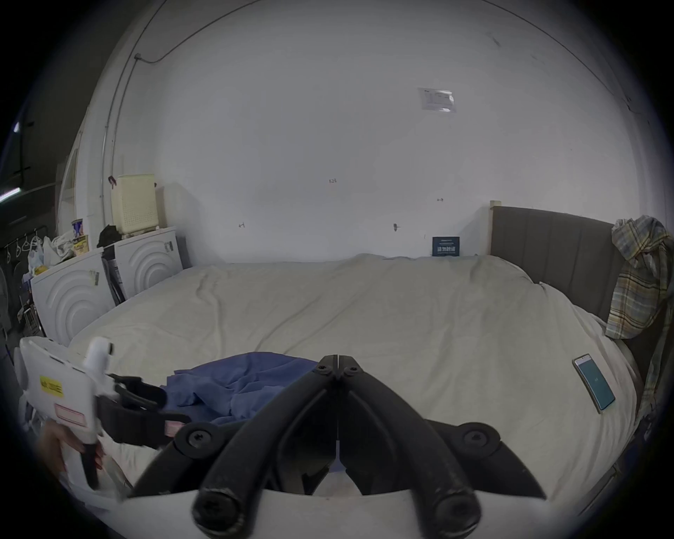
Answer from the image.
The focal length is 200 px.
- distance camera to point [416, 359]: 14.0 in
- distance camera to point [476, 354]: 12.7 in
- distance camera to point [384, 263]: 38.6 in
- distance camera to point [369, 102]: 34.4 in
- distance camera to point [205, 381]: 11.4 in
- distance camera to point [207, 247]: 52.2 in
